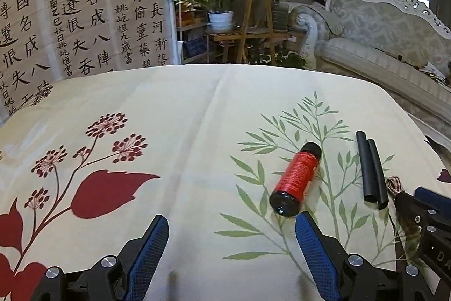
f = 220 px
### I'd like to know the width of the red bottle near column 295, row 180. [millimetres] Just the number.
21

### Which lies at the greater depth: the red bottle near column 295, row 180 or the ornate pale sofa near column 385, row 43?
ornate pale sofa

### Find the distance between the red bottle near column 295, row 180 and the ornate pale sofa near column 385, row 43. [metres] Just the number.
2.201

